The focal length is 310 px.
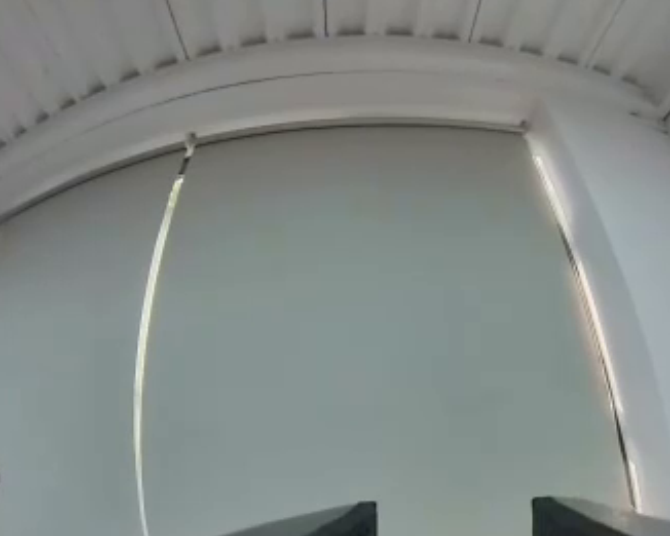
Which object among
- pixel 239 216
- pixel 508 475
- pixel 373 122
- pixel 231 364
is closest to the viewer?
pixel 508 475

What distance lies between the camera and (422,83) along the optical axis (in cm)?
142.1

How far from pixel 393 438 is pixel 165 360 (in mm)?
831

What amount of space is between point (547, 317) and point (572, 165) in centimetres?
71.0

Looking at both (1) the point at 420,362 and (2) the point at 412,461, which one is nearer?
(2) the point at 412,461

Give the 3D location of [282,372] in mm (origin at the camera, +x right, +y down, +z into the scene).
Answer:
(-178, 323, 993)

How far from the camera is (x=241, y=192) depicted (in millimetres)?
1414

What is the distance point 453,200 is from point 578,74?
1.128m

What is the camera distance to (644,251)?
2.688 ft

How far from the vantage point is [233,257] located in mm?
1246

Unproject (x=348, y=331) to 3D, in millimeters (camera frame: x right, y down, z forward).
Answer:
(38, 205, 1025)

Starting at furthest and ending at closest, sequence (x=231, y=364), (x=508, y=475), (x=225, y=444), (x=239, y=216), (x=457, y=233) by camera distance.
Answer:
(x=239, y=216), (x=457, y=233), (x=231, y=364), (x=225, y=444), (x=508, y=475)

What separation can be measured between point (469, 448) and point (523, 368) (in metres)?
0.335

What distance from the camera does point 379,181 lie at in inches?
52.81

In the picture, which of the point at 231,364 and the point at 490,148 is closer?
the point at 231,364

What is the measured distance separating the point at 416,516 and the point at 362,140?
5.018ft

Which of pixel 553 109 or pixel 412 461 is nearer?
pixel 412 461

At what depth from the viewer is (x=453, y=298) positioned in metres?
1.028

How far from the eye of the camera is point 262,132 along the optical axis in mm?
1597

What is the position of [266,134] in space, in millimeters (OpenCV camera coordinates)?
(-350, -644, 1597)

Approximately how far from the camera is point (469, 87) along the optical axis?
138.8 centimetres

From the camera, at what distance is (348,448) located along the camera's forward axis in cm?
83.9

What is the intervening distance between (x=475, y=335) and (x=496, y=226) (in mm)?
494
